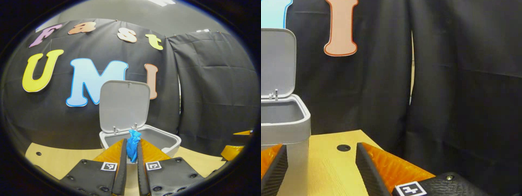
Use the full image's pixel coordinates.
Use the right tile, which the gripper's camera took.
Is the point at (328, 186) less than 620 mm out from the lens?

yes

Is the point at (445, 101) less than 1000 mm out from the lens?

yes

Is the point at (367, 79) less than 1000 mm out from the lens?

yes

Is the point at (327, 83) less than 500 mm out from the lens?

no

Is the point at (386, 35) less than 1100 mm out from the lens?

yes

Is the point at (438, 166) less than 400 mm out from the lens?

no

